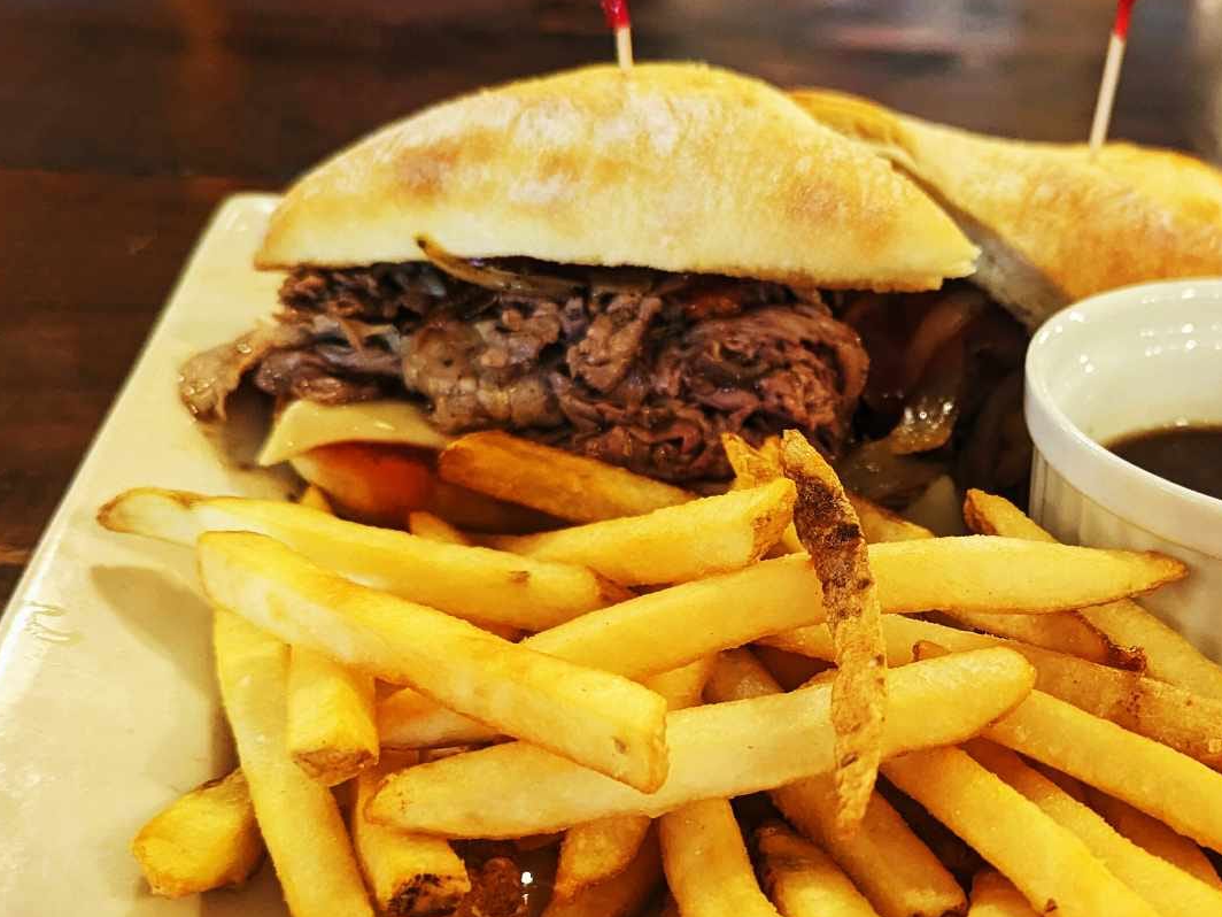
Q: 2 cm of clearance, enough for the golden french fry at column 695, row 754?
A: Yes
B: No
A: A
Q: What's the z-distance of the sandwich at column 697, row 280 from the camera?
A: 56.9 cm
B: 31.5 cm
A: B
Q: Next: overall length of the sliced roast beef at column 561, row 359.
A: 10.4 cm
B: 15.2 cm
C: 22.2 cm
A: A
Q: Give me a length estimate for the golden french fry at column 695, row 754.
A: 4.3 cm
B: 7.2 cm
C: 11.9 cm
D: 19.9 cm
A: B
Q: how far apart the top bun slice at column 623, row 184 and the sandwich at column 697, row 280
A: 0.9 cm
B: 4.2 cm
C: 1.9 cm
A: C
